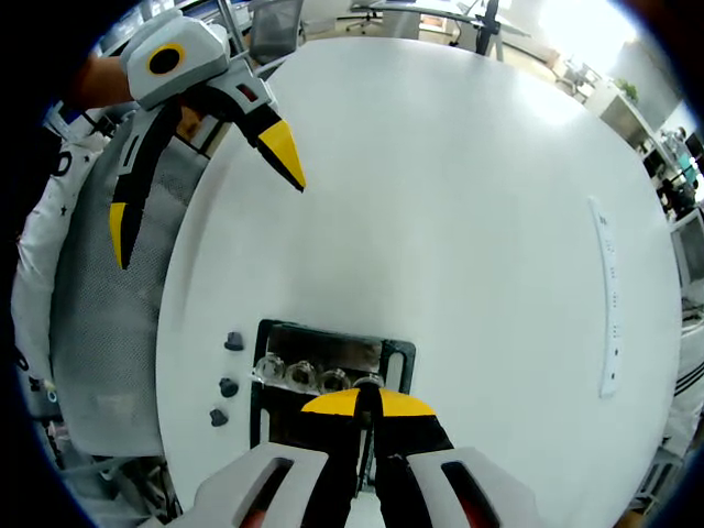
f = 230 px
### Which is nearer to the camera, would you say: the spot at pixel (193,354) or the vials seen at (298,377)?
the vials seen at (298,377)

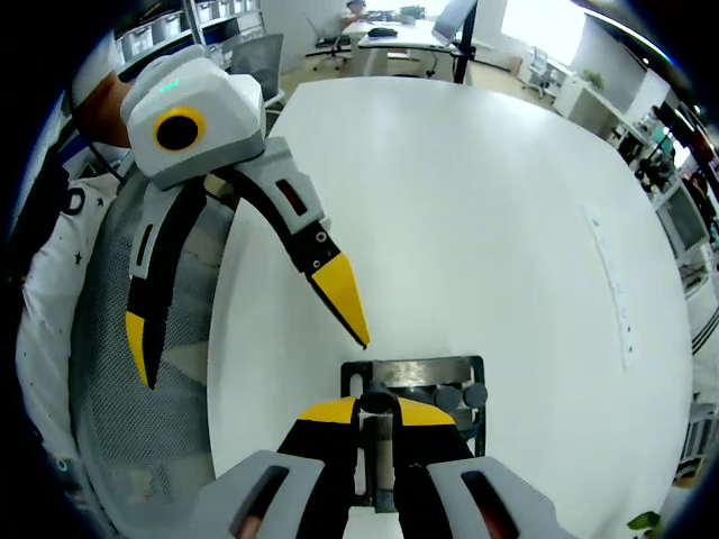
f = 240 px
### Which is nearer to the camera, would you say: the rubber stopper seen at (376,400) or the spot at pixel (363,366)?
the rubber stopper seen at (376,400)

